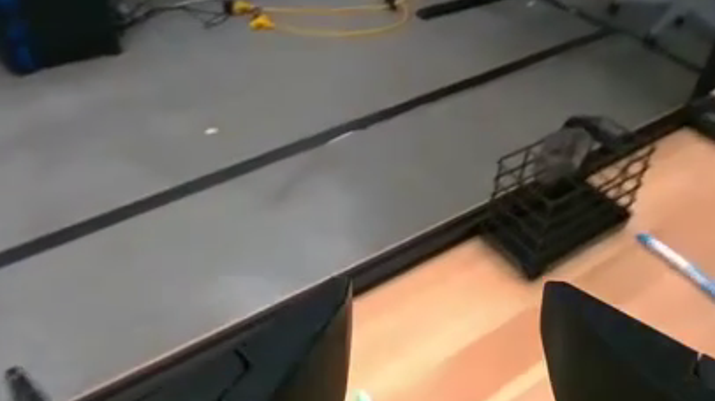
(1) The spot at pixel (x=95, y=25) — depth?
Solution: Roughly 2.544 metres.
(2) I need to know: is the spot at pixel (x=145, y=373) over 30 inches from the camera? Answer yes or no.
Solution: No.
